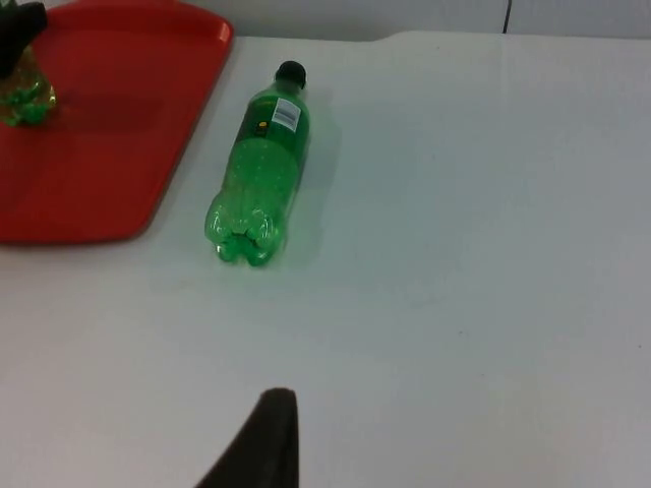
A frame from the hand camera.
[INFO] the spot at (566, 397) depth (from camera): 16.7 inches.
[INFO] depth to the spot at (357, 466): 15.7 inches.
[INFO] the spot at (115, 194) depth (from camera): 22.3 inches.
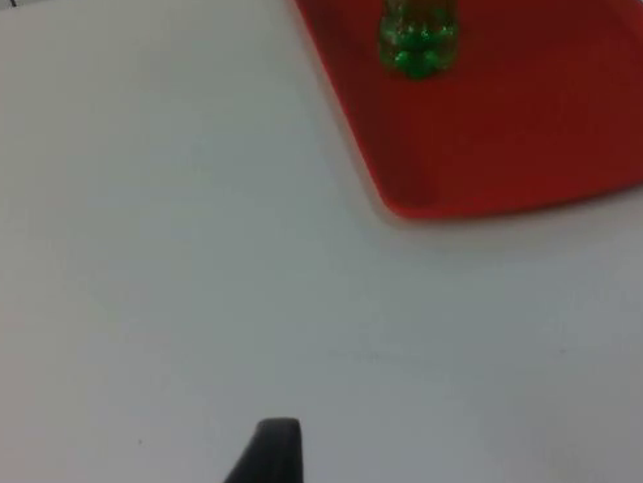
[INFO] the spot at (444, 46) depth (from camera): 23.7 inches.
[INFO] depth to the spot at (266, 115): 23.4 inches.
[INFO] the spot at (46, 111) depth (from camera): 24.2 inches.
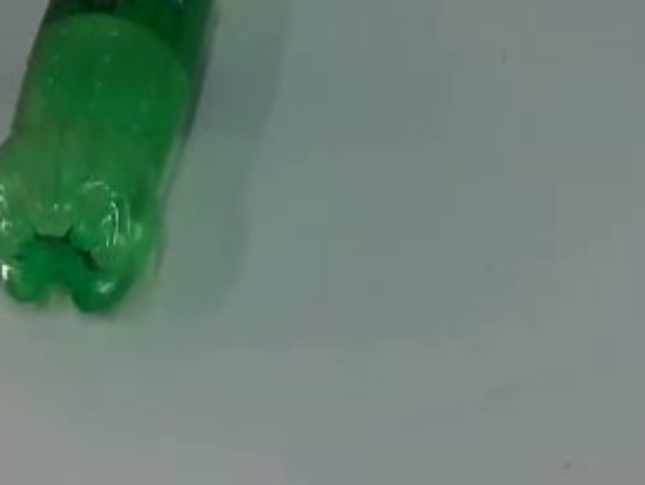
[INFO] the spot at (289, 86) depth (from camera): 23.0 inches.
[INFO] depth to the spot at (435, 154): 21.9 inches.
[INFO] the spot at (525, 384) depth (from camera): 19.1 inches.
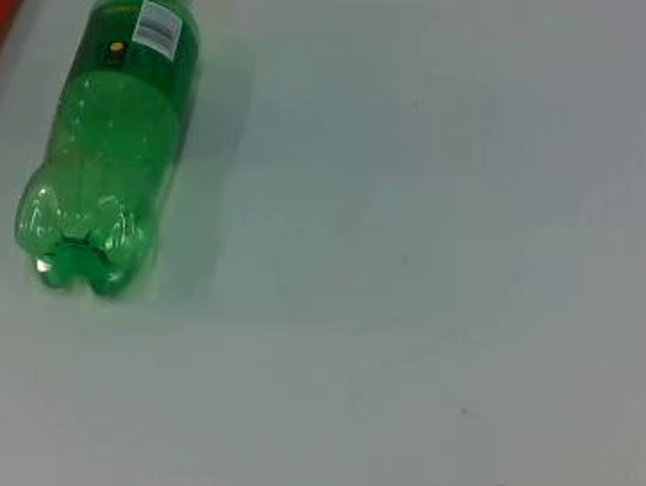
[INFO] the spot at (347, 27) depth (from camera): 25.3 inches.
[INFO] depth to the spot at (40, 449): 17.5 inches.
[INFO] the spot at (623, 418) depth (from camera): 18.4 inches.
